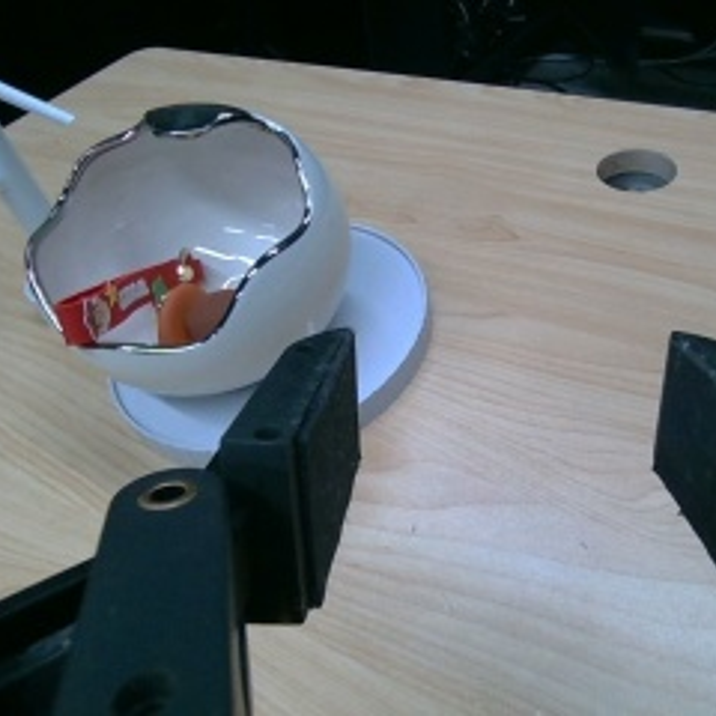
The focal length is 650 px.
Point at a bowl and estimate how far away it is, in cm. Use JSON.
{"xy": [198, 213], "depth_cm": 33.1}
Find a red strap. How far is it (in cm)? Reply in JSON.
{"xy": [99, 305], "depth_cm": 26.1}
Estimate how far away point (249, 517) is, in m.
0.07
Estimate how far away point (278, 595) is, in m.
0.07
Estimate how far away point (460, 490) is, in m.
0.27
